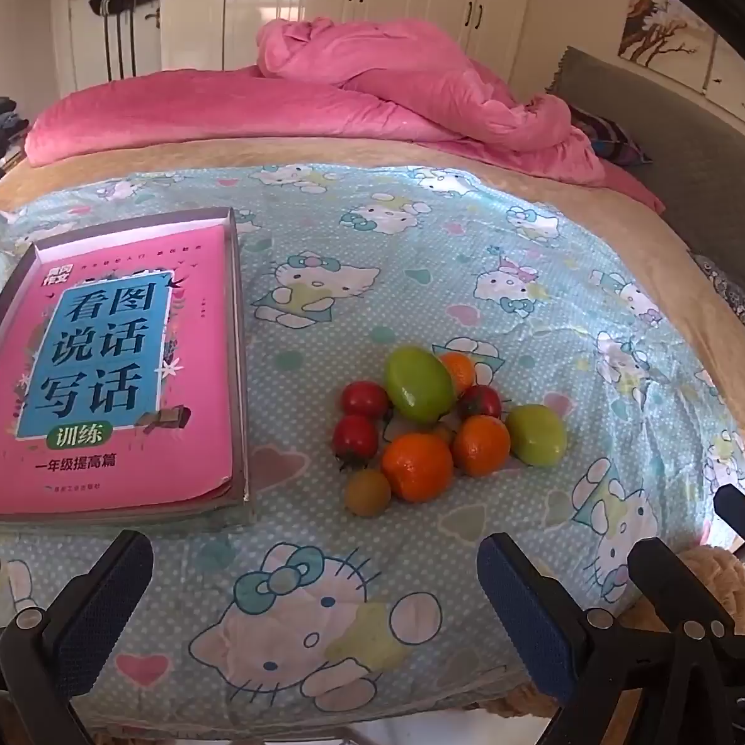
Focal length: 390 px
[INFO] required jaw opening for the orange at (x=419, y=459): 41 mm
[INFO] the orange at (x=419, y=459) vs the blue cartoon-cat sheet farther: the orange
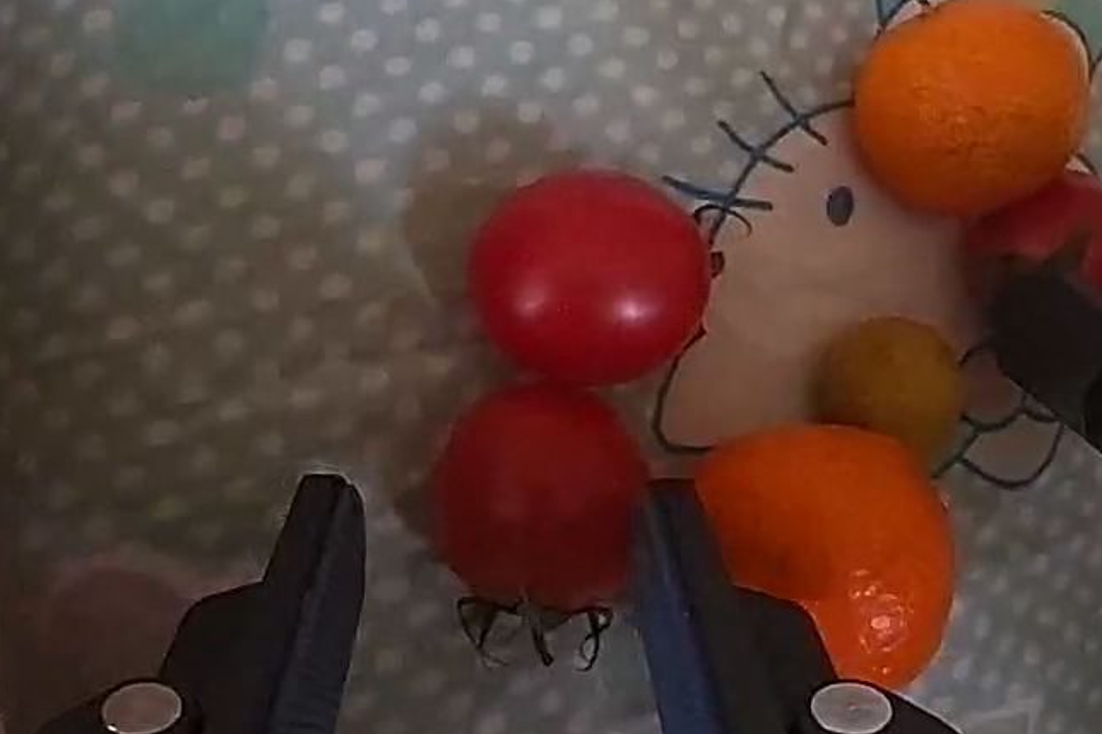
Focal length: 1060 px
[INFO] required jaw opening for the small round red tomato at (x=592, y=281): 31 mm
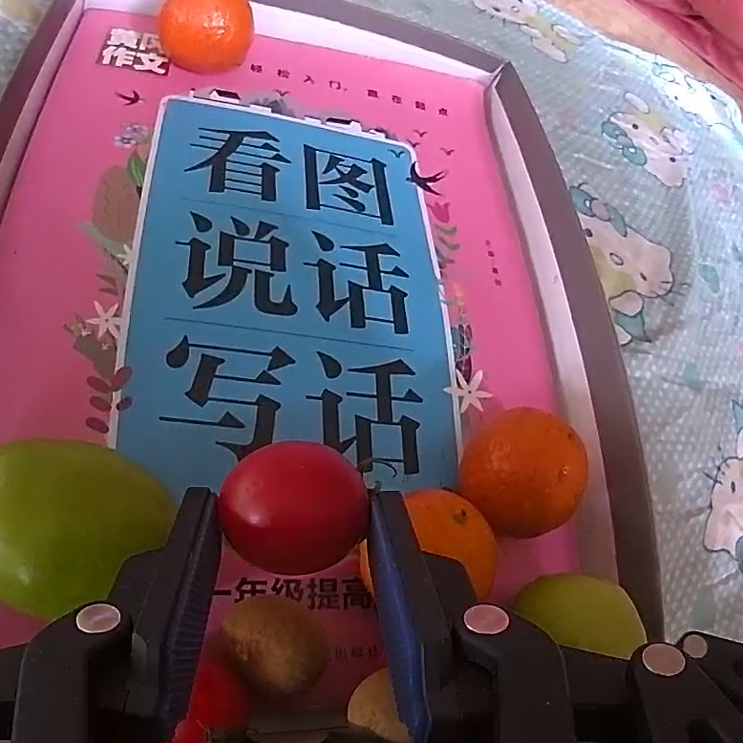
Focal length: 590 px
[INFO] required jaw opening for the red tomato at (x=292, y=504): 30 mm
